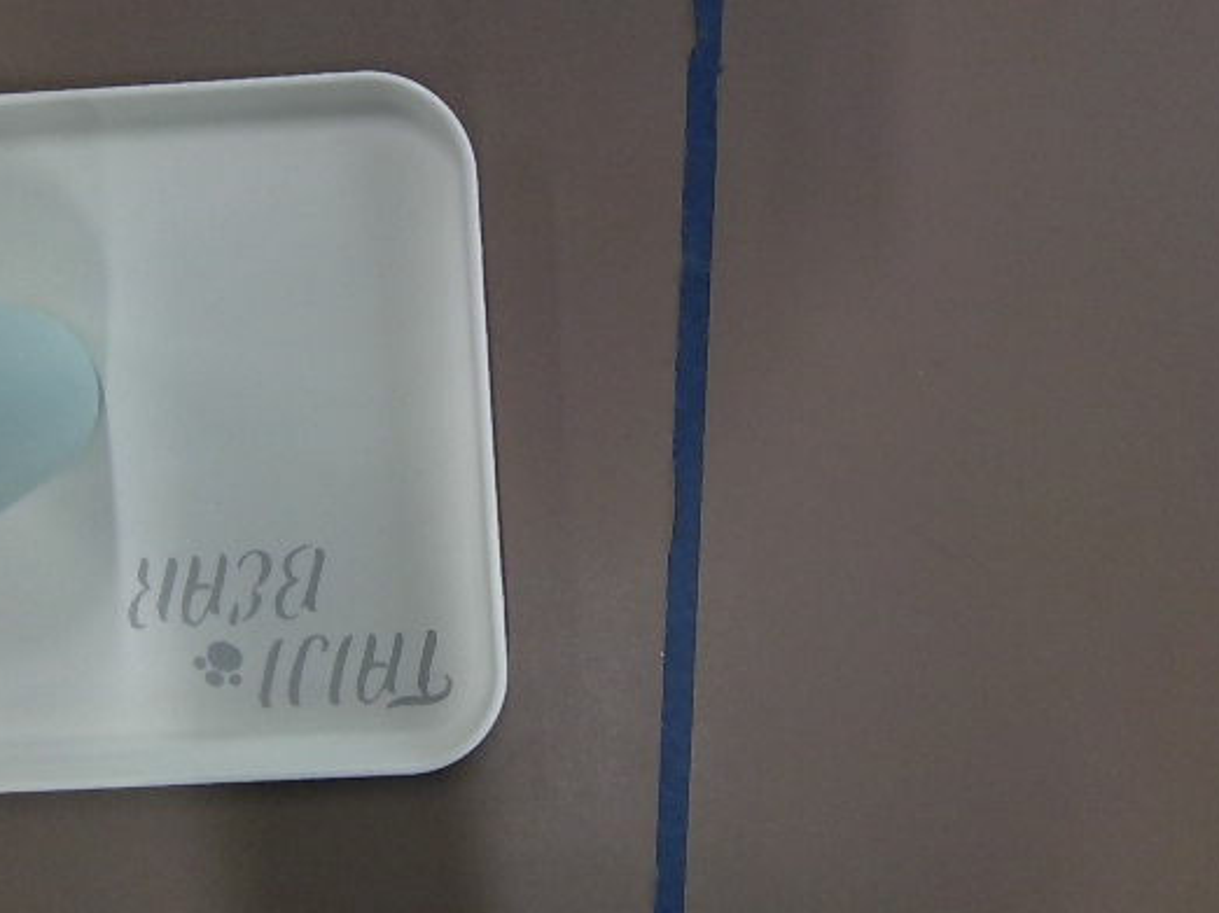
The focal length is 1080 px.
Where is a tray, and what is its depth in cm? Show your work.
Position in the image: (258, 591)
Endpoints: (131, 88), (162, 783)
Size in the image = sqrt((162 - 131)^2 + (783 - 88)^2) = 696 px
Physical size: about 22.4 cm
Depth = focal length * physical size / size in the image = 1080 * 22.4 / 696 = 34.8 cm
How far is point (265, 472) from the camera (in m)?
0.350
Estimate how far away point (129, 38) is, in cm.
34.2
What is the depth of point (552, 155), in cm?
34.3
